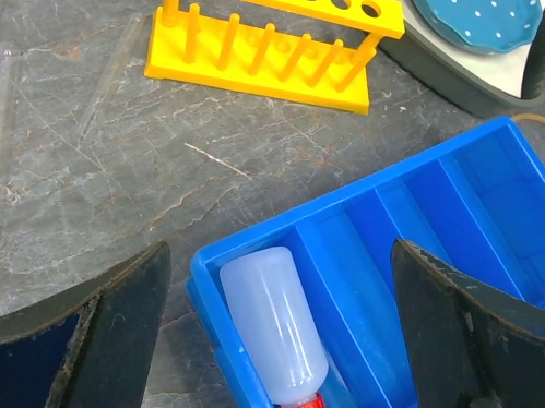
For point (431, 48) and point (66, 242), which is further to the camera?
point (431, 48)

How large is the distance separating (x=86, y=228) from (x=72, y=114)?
0.347 ft

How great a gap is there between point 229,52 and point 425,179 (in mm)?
233

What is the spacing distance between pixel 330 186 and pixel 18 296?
0.282 metres

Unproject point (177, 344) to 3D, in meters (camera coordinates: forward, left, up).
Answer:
(0.339, 0.074, -0.110)

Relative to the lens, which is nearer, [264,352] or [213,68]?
[264,352]

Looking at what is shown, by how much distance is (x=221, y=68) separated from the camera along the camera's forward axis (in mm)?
417

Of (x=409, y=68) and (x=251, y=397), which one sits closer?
(x=251, y=397)

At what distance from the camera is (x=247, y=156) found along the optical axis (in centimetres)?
41.2

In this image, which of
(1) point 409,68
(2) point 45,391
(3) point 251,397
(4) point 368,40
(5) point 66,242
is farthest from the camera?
(1) point 409,68

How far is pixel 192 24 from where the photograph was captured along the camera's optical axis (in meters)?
0.365

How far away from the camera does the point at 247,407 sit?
274 mm

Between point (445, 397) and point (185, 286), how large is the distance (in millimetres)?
280

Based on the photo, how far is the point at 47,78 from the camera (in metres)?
0.380

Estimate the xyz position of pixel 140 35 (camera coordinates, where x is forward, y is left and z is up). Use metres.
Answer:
(0.422, 0.131, 0.167)

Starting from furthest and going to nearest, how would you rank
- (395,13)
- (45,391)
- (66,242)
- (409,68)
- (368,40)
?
(409,68)
(368,40)
(395,13)
(66,242)
(45,391)

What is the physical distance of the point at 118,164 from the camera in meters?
0.373

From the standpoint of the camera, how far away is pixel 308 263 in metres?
0.335

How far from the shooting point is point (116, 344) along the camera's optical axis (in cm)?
10.3

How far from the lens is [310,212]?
314mm

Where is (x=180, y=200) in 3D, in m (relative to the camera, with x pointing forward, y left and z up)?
(0.379, 0.080, 0.003)

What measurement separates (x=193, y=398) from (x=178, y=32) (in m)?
0.333

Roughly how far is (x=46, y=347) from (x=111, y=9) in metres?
0.429
